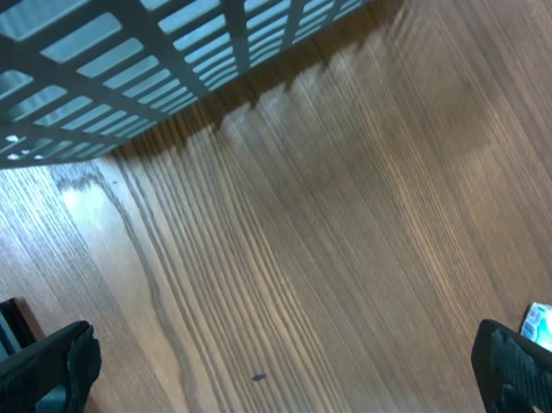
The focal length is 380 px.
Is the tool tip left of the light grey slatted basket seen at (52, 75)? no
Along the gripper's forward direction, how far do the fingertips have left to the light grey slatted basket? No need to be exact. 0.07 meters
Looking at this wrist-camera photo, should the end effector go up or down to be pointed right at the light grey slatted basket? up
